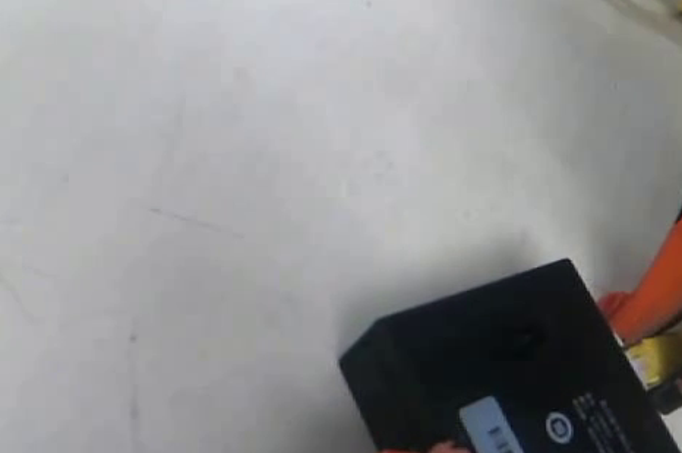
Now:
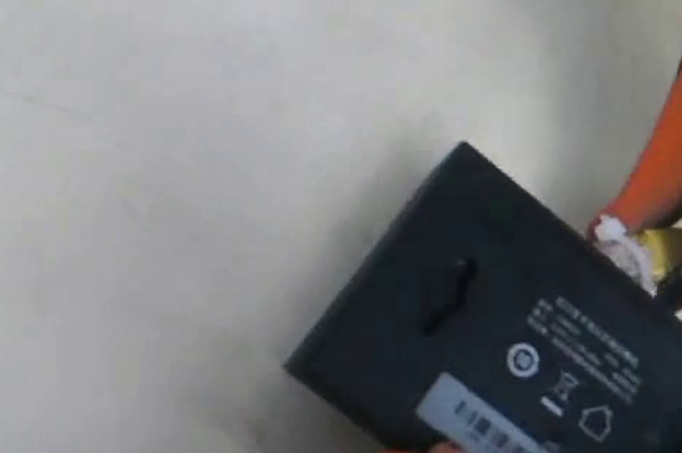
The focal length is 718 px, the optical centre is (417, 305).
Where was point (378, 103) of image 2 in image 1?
[478, 216]
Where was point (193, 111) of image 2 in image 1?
[320, 228]
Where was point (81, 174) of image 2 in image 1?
[226, 290]
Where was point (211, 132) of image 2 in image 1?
[336, 247]
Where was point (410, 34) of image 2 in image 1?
[503, 150]
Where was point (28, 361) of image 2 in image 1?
out of view
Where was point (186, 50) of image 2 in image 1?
[312, 172]
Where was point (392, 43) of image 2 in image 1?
[488, 159]
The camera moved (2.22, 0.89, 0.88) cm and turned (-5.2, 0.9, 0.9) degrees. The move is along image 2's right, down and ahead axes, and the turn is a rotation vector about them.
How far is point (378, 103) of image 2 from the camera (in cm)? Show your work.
Same point in image 1: (478, 216)
Lens distortion: small
Without the rotation = (478, 216) rotated by (5.2, -0.9, -0.9) degrees = (466, 148)
Disparity in x = 466 - 378 = 88 px
Pixels from centre = 466 - 417 = 49 px
Depth = (focal length * move right - pixels from centre * move ahead) / disparity = (718 * 2.22 - 49 * 0.88) / 88 = (1593.96 - 43.12) / 88 = 1550.84 / 88 = 17.6 cm
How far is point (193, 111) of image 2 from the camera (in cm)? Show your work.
Same point in image 1: (320, 228)
Lens distortion: small
Without the rotation = (320, 228) rotated by (5.2, -0.9, -0.9) degrees = (305, 163)
Disparity in x = 305 - 193 = 112 px
Pixels from centre = 305 - 417 = -112 px
Depth = (focal length * move right - pixels from centre * move ahead) / disparity = (718 * 2.22 - (-112) * 0.88) / 112 = (1593.96 - (-98.56)) / 112 = 1692.52 / 112 = 15.1 cm
